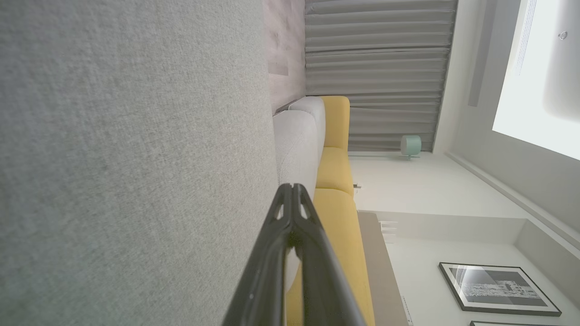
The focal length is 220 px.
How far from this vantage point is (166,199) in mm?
152

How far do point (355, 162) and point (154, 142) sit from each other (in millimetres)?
3262

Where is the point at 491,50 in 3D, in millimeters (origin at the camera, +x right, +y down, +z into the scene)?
(2424, -1480, 2540)

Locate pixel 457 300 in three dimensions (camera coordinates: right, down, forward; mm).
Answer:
(1114, 849, 1426)

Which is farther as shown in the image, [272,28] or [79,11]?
[272,28]

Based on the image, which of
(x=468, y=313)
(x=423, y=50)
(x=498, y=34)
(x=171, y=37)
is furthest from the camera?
(x=423, y=50)

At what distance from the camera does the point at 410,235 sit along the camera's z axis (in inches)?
79.39

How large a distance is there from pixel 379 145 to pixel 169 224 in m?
3.831

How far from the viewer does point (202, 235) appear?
192 millimetres

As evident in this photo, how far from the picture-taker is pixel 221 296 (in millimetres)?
226

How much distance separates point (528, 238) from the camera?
1750 mm

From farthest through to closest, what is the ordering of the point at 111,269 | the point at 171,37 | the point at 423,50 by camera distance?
the point at 423,50
the point at 171,37
the point at 111,269

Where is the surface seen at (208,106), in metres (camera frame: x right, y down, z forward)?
(-0.072, -0.059, 0.197)

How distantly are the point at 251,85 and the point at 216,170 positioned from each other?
14.4cm

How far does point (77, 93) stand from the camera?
0.099 meters

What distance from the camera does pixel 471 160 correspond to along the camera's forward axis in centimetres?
287.9

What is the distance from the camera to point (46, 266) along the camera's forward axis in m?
0.091

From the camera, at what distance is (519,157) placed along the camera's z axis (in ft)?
7.055

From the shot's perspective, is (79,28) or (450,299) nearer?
(79,28)

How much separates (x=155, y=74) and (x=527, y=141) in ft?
10.019

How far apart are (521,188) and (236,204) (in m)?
2.999

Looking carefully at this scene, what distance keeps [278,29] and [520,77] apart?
2.491 metres

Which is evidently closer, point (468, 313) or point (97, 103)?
point (97, 103)
